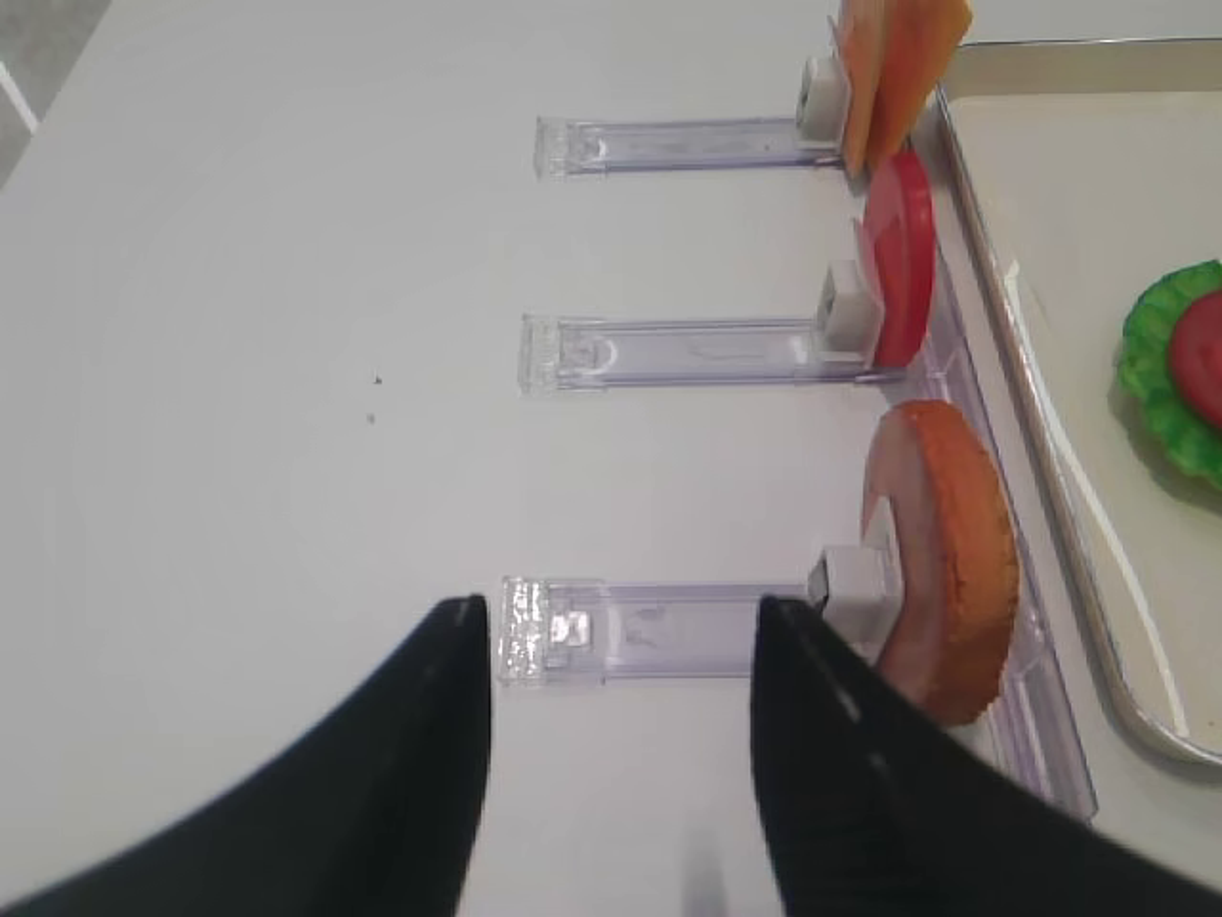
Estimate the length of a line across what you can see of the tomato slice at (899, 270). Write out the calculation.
Actual size ≈ 8.2 cm
Edge pixels: (889, 159), (908, 366)
Apparent size = sqrt((908 - 889)^2 + (366 - 159)^2) = 208 px
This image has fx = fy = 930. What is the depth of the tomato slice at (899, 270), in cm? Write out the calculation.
Distance = focal length * actual size / apparent size = 930 * 8.2 / 208 = 36.7 cm
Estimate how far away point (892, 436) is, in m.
0.290
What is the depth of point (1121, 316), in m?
0.401
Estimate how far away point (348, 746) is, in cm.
8.0
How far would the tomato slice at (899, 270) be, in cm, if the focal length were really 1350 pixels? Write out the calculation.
Distance = focal length * actual size / apparent size = 1350 * 8.2 / 208 = 53.2 cm
